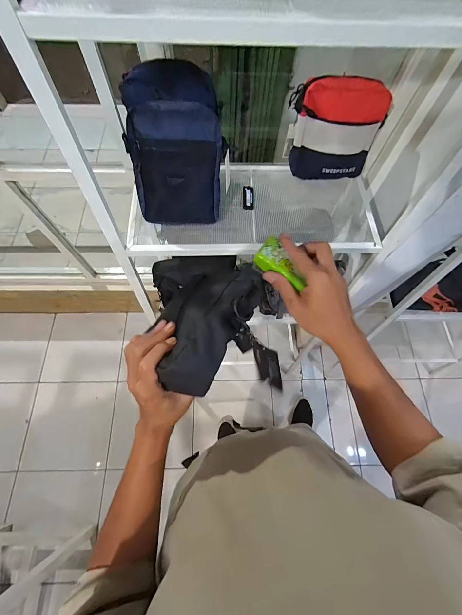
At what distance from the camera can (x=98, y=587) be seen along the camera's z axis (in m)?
0.304

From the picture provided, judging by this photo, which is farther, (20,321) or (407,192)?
(20,321)

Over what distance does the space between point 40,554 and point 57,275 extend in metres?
1.132

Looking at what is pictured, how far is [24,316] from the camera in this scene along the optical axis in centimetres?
161.0

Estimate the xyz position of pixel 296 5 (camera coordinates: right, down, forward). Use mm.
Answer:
(69, -320, 290)

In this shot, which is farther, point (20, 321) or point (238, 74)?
point (20, 321)

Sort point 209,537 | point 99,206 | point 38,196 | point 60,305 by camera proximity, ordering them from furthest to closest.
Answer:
point 38,196, point 60,305, point 99,206, point 209,537

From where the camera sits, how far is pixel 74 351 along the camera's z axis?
1.462 meters

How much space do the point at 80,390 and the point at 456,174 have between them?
1.669 m

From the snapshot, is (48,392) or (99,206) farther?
(48,392)

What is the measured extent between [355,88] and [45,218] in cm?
96.4

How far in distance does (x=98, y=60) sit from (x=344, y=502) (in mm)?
716

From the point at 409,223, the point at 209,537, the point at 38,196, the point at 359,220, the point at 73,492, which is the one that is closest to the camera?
the point at 209,537

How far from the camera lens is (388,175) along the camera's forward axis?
2.181ft

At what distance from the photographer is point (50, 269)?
1313 mm

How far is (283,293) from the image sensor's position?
1.248 feet

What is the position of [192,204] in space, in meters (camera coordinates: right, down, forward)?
(-0.076, -0.204, 0.543)

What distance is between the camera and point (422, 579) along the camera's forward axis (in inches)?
7.49

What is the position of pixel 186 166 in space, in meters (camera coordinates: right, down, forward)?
(-0.080, -0.254, 0.494)

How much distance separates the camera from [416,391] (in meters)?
1.504

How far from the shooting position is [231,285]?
35.1 centimetres

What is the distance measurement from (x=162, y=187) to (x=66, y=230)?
166.0 centimetres

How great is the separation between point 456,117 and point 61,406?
5.835 ft
